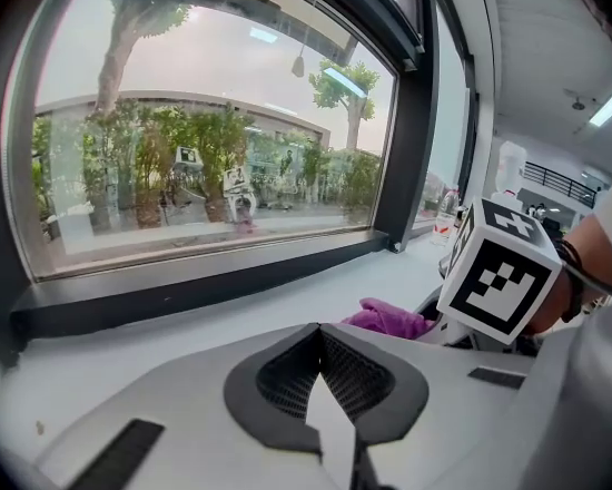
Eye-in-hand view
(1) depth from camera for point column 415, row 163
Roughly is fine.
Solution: ~422 mm
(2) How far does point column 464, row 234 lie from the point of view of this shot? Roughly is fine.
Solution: ~98 mm
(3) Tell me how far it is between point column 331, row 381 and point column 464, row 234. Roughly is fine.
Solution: ~142 mm
